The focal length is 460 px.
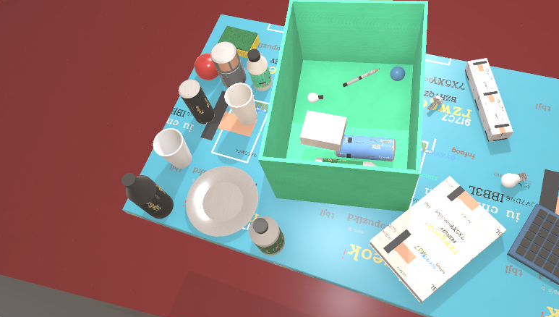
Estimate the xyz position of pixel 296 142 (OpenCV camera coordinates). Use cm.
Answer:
(4.1, -3.8, 112.5)

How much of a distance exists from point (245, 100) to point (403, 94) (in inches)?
15.56

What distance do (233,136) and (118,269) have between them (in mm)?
1214

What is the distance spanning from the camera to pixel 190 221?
1.069 meters

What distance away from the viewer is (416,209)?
3.213 feet

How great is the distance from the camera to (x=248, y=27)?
1305 millimetres

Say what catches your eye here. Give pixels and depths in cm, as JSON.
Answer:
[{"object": "pen", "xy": [360, 77], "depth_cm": 116.5}, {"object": "cup", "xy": [170, 145], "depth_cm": 113.2}, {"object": "bulb", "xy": [513, 179], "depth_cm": 97.8}, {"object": "bottle", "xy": [259, 70], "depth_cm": 112.8}]

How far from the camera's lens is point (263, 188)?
1.091 metres

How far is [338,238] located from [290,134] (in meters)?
0.286

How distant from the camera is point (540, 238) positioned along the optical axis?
0.932m

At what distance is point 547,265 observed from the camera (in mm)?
909

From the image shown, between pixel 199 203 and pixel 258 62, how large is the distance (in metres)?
0.370

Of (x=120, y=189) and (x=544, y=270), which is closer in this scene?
(x=544, y=270)

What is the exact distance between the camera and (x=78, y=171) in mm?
2302

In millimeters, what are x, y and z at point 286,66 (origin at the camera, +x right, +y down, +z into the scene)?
(15, -204, 1020)

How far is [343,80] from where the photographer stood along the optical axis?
1178mm

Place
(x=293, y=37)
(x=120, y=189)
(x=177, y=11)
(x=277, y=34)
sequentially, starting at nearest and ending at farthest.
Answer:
1. (x=293, y=37)
2. (x=277, y=34)
3. (x=120, y=189)
4. (x=177, y=11)

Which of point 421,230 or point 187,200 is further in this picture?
point 187,200
